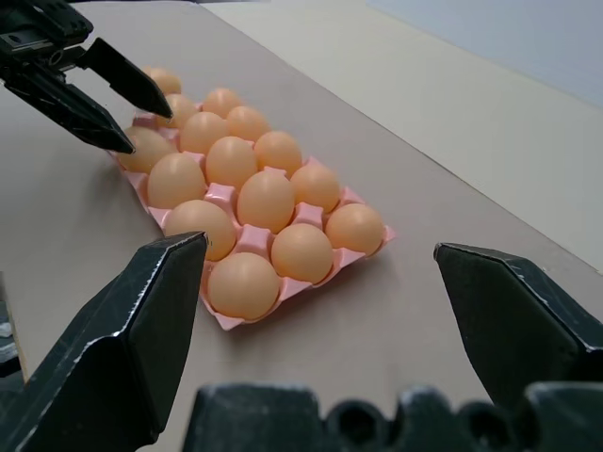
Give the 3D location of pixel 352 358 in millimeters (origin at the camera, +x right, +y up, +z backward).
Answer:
(34, -80, -224)

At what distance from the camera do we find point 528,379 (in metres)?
0.067

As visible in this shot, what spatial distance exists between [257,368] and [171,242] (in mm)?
154

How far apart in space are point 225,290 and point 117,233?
0.406 ft

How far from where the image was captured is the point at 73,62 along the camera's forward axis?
0.921 feet

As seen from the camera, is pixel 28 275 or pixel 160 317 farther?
pixel 28 275

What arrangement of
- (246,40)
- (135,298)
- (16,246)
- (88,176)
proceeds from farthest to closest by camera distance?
1. (246,40)
2. (88,176)
3. (16,246)
4. (135,298)

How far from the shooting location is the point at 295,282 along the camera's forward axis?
0.748ft

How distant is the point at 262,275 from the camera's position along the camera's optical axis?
21.3cm

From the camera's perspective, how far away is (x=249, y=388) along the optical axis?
0.048 m

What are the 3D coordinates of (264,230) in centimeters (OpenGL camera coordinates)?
(-2.2, -0.3, -25.2)

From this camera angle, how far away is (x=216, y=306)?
212mm

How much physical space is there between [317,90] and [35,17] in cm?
33.6

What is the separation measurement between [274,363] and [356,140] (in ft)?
0.915

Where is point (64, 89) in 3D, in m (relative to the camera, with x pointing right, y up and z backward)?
(-0.145, 0.085, -0.230)

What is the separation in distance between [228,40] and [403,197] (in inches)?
17.03

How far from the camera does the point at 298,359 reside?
8.68 inches

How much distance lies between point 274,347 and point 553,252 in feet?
0.837

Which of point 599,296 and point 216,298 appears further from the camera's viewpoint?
point 599,296

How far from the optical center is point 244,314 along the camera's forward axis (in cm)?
21.0

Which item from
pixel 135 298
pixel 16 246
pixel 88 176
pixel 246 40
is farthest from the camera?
pixel 246 40

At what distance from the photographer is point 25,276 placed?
9.66 inches
